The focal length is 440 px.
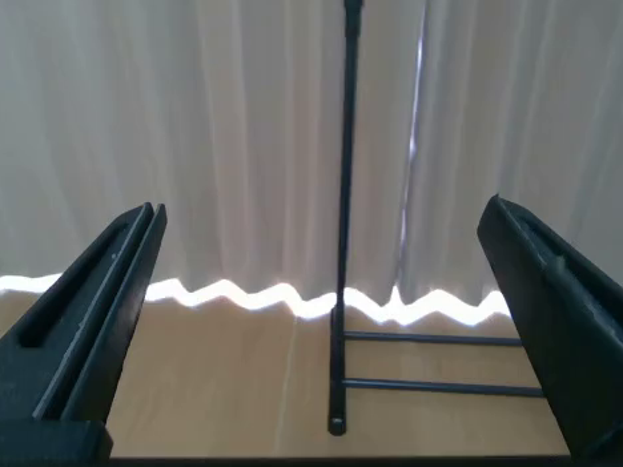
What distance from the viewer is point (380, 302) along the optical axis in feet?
4.097

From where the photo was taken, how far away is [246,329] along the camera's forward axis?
1170 millimetres

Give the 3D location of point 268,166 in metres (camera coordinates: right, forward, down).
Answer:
(-0.113, 1.092, -0.170)

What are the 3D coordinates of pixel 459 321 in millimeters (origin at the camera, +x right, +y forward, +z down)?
(402, 1204, 239)

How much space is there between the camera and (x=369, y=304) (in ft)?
4.111

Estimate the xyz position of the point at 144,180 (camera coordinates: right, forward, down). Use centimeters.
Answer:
(-44.9, 113.1, -14.4)

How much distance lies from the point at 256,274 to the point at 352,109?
624mm

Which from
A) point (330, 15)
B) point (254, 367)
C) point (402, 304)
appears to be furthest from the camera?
point (402, 304)

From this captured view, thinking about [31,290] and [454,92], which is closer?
[454,92]

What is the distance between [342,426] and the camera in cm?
91.3

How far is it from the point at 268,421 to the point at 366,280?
0.478 metres

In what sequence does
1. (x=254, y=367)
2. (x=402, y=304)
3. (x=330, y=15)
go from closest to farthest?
(x=330, y=15)
(x=254, y=367)
(x=402, y=304)

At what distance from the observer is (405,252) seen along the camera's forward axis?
3.852 feet

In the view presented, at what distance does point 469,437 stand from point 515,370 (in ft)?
0.770

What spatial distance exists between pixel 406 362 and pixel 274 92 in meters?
0.727

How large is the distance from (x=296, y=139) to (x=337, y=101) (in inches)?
5.15

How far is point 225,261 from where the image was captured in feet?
4.162

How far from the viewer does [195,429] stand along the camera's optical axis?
93.0 cm

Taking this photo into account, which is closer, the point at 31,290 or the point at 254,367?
the point at 254,367

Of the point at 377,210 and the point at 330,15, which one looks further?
the point at 377,210

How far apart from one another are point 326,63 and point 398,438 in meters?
0.819

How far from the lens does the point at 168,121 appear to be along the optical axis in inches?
40.99

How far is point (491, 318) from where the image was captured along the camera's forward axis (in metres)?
1.208
